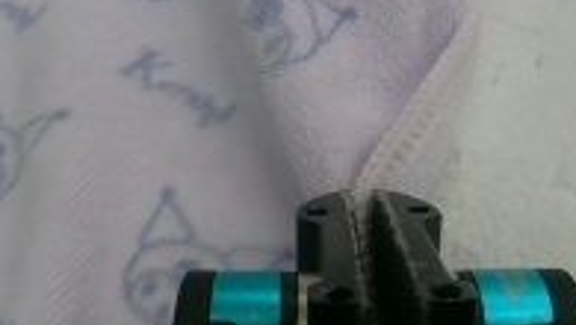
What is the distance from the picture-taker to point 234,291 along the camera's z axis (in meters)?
0.08

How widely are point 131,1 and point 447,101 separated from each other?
8.0cm

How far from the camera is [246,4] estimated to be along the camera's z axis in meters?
0.13

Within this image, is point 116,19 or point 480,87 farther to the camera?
point 116,19

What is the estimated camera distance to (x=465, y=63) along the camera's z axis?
0.402 ft

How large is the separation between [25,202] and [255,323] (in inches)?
2.73

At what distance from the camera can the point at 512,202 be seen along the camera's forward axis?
0.12m

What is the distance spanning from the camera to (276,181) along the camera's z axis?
4.29 inches

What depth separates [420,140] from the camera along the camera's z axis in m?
0.11

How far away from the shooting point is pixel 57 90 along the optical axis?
0.14 m

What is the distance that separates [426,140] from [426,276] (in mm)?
37

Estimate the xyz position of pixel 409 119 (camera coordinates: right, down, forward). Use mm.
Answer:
(20, -7, 109)

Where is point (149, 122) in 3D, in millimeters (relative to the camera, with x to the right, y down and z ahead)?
(-29, -8, 136)

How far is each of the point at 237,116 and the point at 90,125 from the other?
0.118ft

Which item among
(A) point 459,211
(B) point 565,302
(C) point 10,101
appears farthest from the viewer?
(C) point 10,101

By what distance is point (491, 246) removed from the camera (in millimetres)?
116

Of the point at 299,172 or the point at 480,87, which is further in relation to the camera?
the point at 480,87

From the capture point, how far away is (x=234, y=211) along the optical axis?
106 millimetres

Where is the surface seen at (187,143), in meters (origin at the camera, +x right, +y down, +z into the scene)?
(-0.019, -0.003, 0.123)

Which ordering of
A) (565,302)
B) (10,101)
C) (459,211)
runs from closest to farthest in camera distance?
(565,302), (459,211), (10,101)

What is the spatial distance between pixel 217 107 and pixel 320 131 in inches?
0.93

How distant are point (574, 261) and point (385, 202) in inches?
1.70

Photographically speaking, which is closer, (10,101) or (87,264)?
(87,264)
